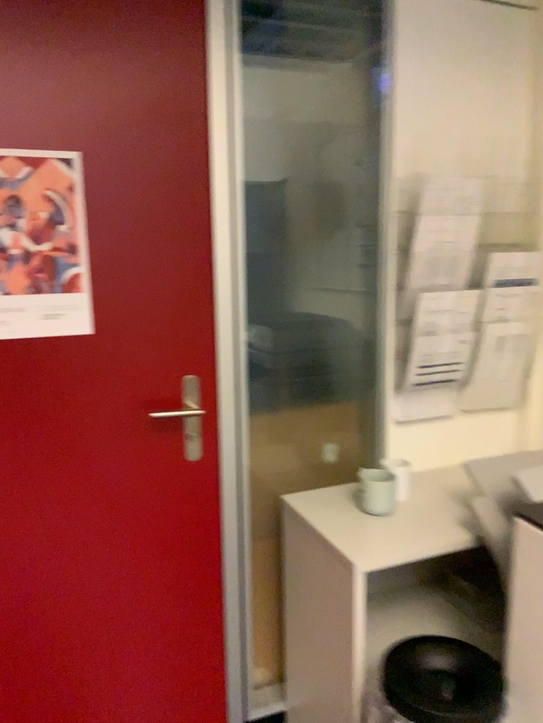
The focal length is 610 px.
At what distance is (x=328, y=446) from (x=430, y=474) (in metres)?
0.32

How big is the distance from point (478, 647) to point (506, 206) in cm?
128

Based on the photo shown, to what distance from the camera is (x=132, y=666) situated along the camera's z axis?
1642mm

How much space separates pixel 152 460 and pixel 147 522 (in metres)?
0.17

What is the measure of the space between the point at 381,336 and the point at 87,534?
981mm

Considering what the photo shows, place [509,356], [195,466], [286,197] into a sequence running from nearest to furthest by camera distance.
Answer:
[195,466] < [286,197] < [509,356]

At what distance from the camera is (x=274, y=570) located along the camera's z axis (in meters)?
1.91

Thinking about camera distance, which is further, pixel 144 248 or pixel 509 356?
pixel 509 356

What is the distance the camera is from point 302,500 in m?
1.70

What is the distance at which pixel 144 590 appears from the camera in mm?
1624

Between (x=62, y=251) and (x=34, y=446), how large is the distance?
474 millimetres

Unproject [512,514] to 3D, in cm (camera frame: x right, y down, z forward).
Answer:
(49, 32, 122)

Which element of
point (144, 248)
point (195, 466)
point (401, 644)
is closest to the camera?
point (401, 644)

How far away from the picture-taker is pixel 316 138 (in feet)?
6.11

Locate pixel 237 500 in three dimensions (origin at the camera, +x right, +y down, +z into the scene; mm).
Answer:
(-93, 416, 1719)

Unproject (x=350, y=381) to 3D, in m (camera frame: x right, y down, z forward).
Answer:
(0.26, 0.09, 1.96)

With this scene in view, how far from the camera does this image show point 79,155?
1.41 meters

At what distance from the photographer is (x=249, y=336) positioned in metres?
1.79

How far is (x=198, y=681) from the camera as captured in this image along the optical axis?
1727 mm

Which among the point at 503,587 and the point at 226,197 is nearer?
the point at 503,587

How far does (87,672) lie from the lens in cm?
159

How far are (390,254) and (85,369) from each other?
35.9 inches

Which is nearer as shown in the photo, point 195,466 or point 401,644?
point 401,644
